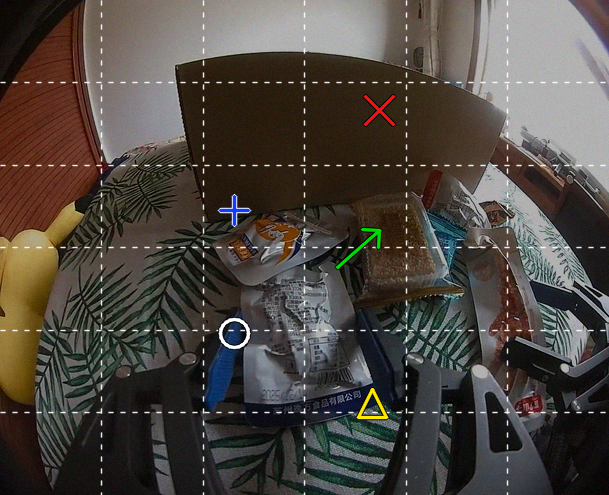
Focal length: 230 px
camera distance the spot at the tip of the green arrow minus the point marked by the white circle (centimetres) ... 5
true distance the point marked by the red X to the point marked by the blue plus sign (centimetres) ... 13
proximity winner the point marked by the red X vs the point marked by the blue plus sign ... point marked by the red X
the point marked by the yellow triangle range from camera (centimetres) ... 9
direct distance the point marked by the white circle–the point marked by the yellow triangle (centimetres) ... 7
